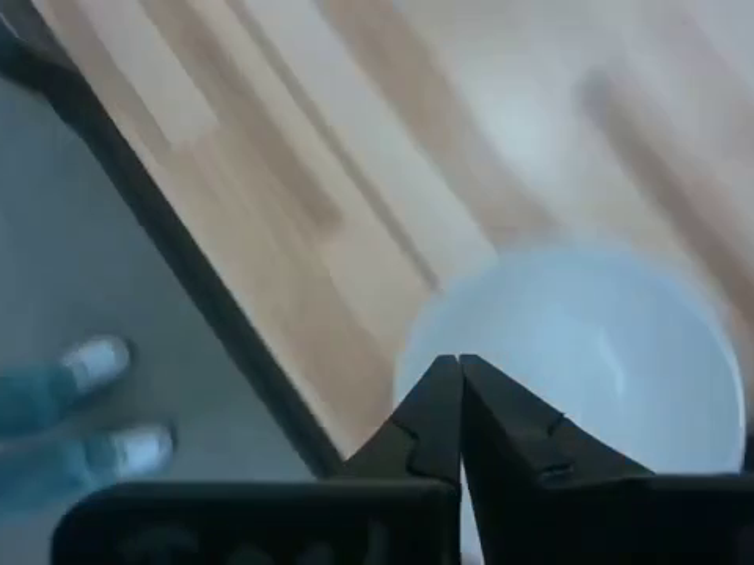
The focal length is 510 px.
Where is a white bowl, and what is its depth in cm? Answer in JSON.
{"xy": [588, 324], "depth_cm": 24.8}
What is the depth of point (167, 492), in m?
0.034
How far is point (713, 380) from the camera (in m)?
0.219
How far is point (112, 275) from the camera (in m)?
1.058
